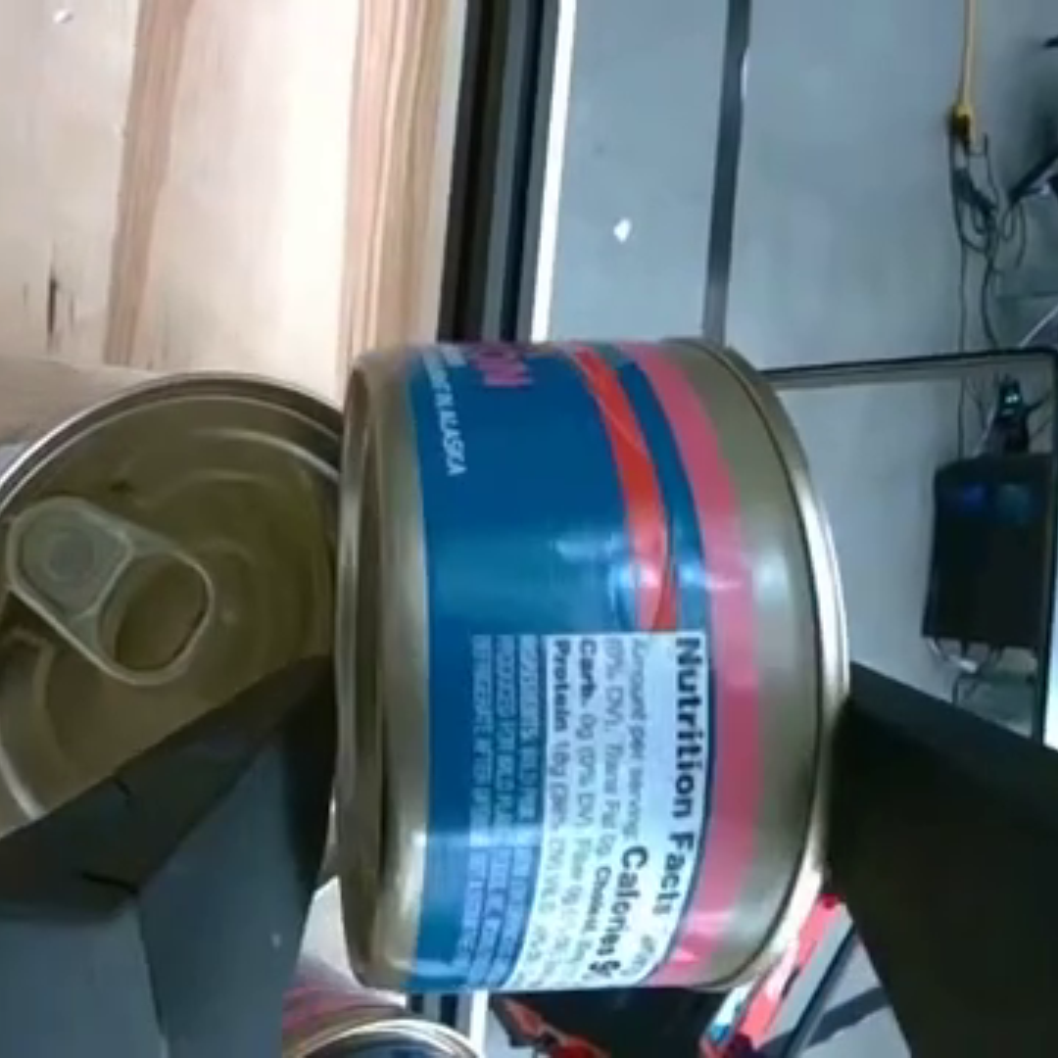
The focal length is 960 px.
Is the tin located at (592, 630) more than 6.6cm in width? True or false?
false
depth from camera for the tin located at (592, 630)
8.7cm
